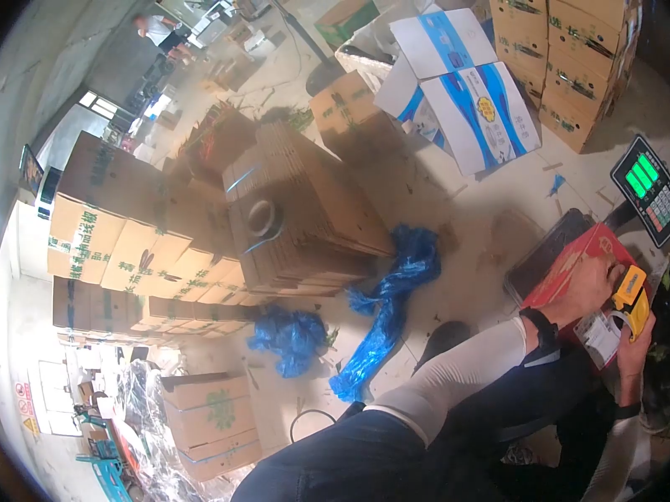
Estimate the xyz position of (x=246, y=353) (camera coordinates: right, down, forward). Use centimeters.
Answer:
(-43.4, 50.2, 114.0)

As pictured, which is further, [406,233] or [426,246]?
[406,233]

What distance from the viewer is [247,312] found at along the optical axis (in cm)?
111.4

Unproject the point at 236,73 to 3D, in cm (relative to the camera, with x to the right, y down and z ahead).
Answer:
(-93.5, -162.0, 183.5)

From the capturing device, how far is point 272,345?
3.079ft

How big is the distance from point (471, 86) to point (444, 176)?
34.8cm

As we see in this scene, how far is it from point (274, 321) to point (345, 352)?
1.035 ft

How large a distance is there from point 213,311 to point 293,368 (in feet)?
1.22

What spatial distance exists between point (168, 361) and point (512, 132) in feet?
7.63

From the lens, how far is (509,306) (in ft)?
2.13

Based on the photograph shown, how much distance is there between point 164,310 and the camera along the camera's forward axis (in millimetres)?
734

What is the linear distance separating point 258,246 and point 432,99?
0.70 m

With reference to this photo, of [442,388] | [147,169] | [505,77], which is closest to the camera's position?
[442,388]

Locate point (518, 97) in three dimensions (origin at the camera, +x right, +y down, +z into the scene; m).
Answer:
(0.643, -0.531, 0.611)

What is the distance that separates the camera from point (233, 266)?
2.343ft

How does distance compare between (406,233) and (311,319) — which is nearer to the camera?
(406,233)

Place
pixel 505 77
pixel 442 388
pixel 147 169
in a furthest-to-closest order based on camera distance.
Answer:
pixel 505 77, pixel 147 169, pixel 442 388

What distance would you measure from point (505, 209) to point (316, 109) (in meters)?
0.76

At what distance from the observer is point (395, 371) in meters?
0.79

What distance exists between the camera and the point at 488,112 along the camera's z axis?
2.190 ft

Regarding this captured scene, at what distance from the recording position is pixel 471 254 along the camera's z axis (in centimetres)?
73.1

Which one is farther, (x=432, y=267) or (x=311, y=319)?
(x=311, y=319)

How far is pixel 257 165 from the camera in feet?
2.44
